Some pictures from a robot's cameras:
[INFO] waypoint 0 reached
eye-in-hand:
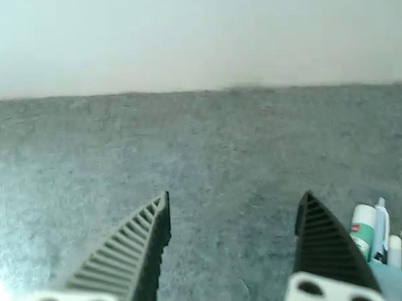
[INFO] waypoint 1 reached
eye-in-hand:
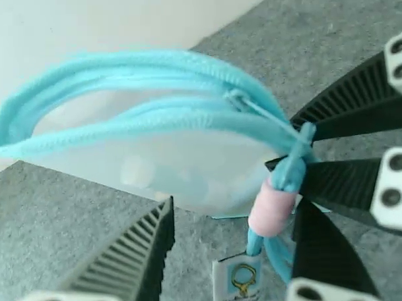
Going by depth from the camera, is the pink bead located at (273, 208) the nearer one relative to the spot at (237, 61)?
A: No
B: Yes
B
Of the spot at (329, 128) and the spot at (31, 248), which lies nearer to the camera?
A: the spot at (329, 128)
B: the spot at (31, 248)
A
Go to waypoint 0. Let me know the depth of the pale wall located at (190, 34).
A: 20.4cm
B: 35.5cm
B
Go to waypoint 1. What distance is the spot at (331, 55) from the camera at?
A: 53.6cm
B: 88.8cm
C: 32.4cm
C
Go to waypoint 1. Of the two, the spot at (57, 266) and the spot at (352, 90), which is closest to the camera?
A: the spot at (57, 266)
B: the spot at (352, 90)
B
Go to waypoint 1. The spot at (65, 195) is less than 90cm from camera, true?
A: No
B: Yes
B
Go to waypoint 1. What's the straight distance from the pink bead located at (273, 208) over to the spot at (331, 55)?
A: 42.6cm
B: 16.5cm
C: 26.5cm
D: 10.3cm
C
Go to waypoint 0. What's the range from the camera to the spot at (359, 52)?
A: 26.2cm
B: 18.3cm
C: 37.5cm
C
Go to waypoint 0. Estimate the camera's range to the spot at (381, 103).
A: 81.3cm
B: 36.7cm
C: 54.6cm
B
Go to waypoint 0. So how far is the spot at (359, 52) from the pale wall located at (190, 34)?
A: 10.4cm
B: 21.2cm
B
